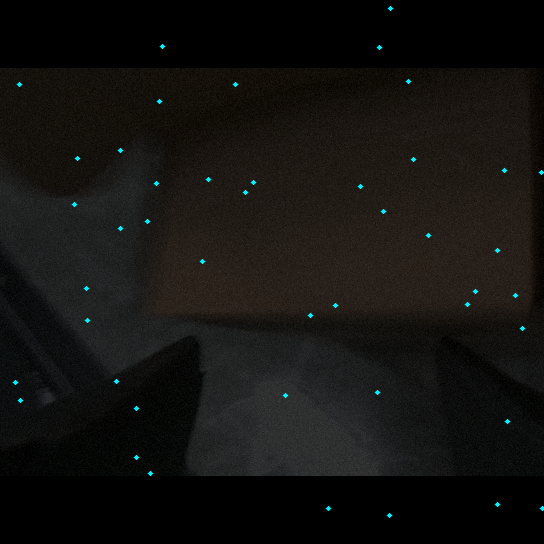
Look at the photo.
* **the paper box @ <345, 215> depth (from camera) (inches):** 4.9
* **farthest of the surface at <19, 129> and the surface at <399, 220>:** surface at <19, 129>
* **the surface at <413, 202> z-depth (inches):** 4.5
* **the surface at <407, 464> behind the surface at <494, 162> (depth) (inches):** 3.3
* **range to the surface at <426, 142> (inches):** 4.6
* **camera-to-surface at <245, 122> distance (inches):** 5.8
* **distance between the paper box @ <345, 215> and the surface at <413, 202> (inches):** 0.7
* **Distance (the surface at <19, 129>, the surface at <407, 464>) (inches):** 6.7
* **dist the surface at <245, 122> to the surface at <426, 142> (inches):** 2.2
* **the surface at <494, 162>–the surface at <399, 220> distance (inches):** 1.0
